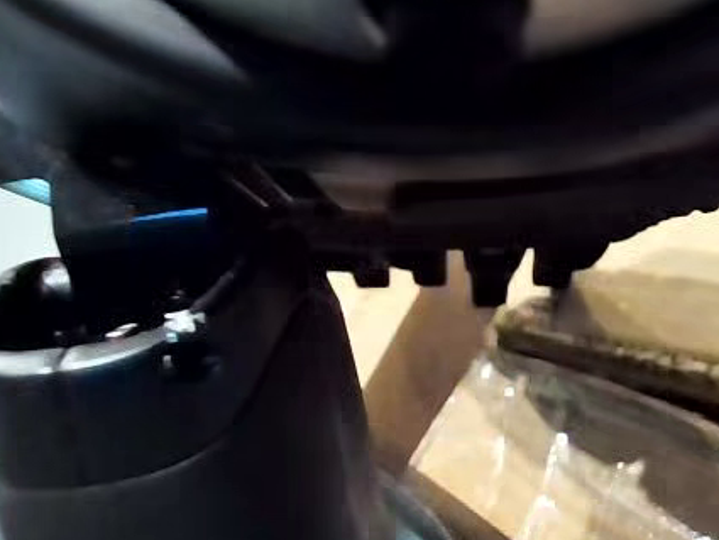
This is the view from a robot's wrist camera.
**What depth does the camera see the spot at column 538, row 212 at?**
~2.8 inches

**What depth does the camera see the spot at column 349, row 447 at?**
~2.8 inches

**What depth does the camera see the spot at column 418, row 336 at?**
~10.2 inches

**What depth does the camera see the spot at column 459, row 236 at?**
~3.0 inches

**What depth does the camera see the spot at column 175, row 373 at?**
~2.0 inches

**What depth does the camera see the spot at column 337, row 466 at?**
~2.6 inches

